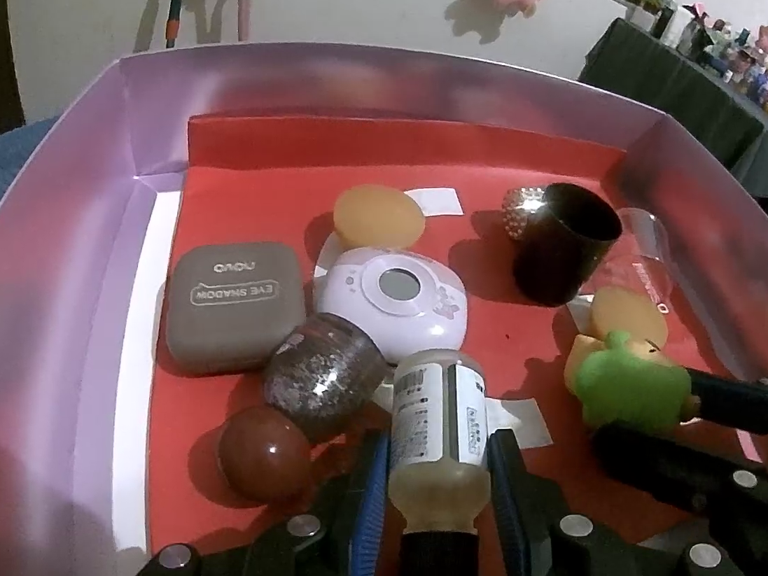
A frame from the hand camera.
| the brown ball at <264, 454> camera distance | 10 cm |
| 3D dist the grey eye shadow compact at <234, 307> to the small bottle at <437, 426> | 7 cm |
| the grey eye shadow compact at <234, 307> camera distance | 13 cm |
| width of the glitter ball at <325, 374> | 3 cm |
